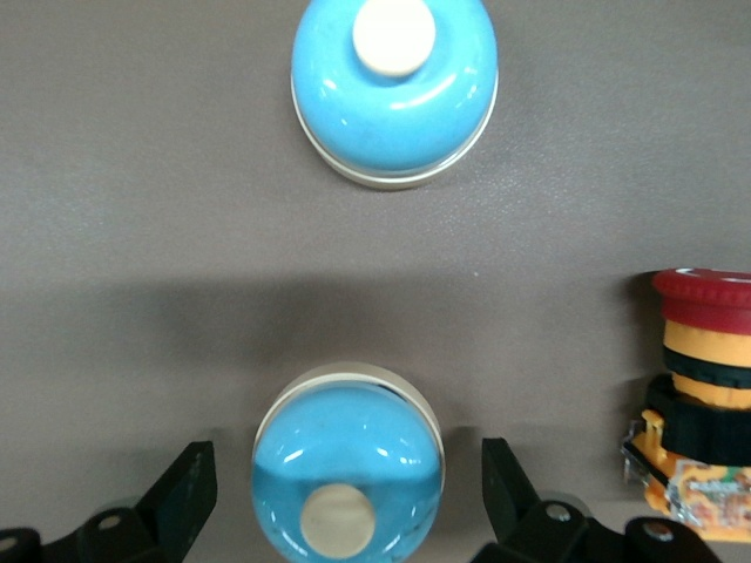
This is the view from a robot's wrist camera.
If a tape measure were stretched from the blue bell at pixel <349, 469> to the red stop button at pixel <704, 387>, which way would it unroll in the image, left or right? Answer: Right.
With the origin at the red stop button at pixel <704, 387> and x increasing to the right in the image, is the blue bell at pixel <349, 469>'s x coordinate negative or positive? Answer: Negative.
